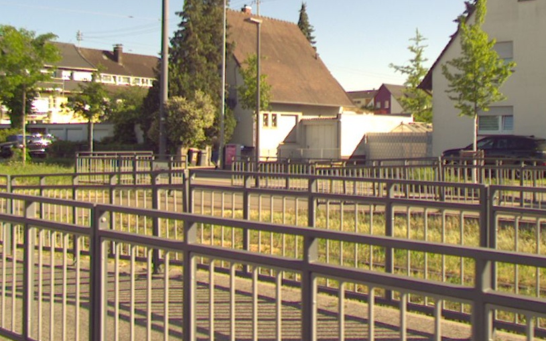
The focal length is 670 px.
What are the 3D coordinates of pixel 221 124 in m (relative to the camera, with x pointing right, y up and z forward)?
(-2.45, 2.14, 31.71)

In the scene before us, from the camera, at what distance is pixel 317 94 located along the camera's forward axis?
42.3 meters

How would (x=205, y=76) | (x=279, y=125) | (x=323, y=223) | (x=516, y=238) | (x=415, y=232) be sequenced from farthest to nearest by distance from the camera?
(x=279, y=125)
(x=205, y=76)
(x=323, y=223)
(x=415, y=232)
(x=516, y=238)

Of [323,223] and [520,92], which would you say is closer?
[323,223]

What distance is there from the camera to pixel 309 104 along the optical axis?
40.9 metres

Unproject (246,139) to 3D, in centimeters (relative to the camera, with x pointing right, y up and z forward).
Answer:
(-147, 174, 3821)

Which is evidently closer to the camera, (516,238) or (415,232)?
(516,238)

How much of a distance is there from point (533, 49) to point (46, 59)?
765 inches

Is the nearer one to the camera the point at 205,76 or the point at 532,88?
the point at 532,88

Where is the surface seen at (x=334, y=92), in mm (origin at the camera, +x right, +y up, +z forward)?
(4079, 5013, 43908)

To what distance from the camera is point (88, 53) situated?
77.3 m

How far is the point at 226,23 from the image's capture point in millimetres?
38584

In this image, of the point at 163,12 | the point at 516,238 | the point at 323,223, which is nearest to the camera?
the point at 516,238

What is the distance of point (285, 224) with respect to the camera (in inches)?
456

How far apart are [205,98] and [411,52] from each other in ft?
87.3

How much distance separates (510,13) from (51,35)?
741 inches

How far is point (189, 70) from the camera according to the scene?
3664 cm

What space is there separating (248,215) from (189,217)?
1.07 meters

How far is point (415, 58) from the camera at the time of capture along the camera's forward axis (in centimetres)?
5656

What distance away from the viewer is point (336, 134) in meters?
39.3

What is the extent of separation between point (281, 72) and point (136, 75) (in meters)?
40.7

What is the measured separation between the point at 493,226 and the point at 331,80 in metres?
34.9

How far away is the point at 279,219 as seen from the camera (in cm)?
1183
